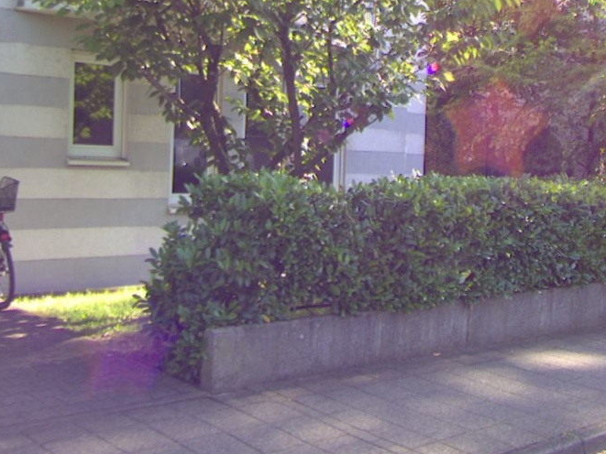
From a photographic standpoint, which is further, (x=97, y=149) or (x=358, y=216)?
(x=97, y=149)

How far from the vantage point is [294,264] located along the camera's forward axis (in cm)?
573

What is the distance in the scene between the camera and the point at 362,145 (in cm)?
1227

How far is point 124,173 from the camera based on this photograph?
972cm

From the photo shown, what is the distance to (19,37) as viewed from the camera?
8.73m

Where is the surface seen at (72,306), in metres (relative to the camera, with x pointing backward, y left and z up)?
(-7.37, 1.88, -0.62)

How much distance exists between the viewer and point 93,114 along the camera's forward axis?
11664mm

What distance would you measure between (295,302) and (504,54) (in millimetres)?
11926

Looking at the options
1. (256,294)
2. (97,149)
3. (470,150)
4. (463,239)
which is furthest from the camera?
(470,150)

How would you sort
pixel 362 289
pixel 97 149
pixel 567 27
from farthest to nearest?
pixel 567 27 > pixel 97 149 > pixel 362 289

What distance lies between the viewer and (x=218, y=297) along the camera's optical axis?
6.09 metres

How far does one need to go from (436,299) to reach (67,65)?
185 inches

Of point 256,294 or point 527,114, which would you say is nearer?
point 256,294

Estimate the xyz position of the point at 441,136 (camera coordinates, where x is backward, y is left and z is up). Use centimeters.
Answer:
(-1952, -292, 187)

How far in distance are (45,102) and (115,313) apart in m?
2.85

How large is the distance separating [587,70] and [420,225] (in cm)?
1121

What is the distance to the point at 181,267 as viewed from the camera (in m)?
5.67

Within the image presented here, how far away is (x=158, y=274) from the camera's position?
18.7 ft

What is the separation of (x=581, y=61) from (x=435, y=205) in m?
10.9

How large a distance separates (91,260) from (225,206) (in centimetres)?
416

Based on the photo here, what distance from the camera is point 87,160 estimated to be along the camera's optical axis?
9416 mm

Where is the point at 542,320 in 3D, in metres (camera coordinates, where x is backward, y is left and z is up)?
(-7.76, -1.97, -0.74)

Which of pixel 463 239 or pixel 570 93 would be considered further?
pixel 570 93
